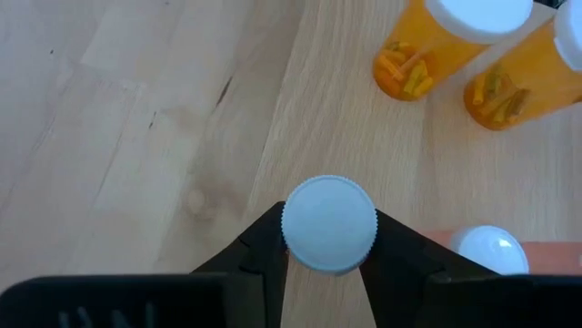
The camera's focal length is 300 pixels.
> In the camera's image, would moving the white cap at column 330, row 220 straight to the right head it toward the orange medicine bottle at column 446, row 28?
yes
> On the horizontal interval spanning the centers of the white cap at column 330, row 220 and the orange medicine bottle at column 446, row 28, which end, left or right, is the white cap at column 330, row 220 at?
left
